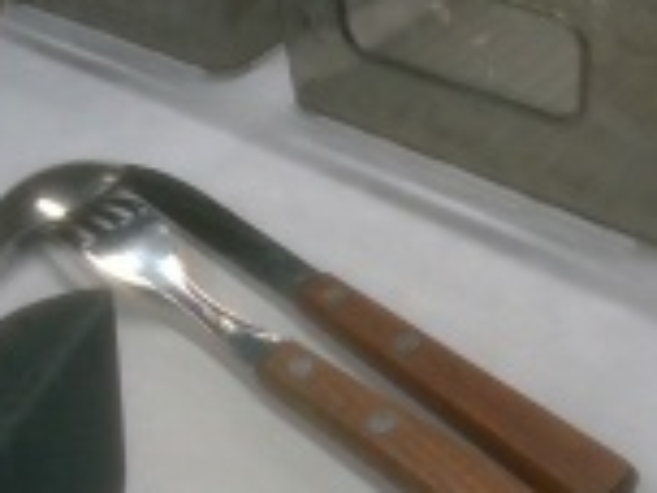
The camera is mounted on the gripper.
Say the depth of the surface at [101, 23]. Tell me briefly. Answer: 39.2 cm or so.
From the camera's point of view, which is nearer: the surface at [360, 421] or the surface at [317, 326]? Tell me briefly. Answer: The surface at [360, 421] is closer to the camera.
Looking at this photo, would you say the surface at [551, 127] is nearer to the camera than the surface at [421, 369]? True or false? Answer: False
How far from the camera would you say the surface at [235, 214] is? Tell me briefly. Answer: I'd estimate 29.1 cm.
